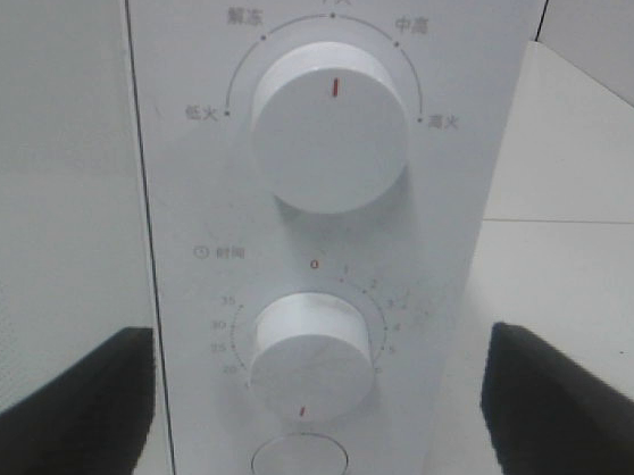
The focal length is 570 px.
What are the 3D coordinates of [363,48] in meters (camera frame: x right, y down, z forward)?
(0.011, -0.045, 0.133)

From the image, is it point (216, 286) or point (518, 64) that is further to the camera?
point (216, 286)

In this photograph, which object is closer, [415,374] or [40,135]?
[40,135]

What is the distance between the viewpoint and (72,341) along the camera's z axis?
181mm

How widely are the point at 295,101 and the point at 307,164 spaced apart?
15 mm

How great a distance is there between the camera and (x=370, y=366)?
168mm

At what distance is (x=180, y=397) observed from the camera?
0.640 feet

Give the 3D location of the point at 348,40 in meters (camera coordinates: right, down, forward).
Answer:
(0.007, -0.046, 0.132)

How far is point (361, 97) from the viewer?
12.3 centimetres

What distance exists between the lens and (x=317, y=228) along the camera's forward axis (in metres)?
0.160

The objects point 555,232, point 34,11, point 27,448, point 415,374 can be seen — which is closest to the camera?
point 27,448

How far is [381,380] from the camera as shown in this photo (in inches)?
7.65

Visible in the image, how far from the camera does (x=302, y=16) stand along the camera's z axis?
0.129 meters

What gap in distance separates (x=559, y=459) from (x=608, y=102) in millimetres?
776

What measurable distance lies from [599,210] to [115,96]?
46.7 centimetres

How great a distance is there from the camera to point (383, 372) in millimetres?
192

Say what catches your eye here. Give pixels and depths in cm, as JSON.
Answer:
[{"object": "power knob", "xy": [328, 126], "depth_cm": 12.6}, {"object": "timer knob", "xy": [311, 356], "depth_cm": 16.4}, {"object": "round button", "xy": [298, 465], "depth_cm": 21.7}]

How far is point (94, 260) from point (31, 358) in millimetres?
47
